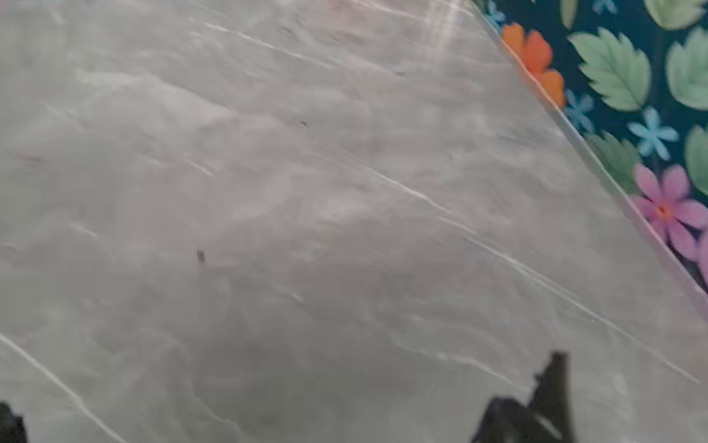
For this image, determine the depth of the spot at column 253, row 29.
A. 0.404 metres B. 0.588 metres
A. 0.404 metres
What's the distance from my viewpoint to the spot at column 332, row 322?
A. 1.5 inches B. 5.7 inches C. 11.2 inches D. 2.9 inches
C. 11.2 inches
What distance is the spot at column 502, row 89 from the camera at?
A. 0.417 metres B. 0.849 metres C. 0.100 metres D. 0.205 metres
A. 0.417 metres
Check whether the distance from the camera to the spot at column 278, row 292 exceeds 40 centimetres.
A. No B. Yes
A. No
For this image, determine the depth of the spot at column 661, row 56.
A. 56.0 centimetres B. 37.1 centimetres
B. 37.1 centimetres
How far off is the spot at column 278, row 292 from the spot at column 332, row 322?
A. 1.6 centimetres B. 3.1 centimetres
B. 3.1 centimetres
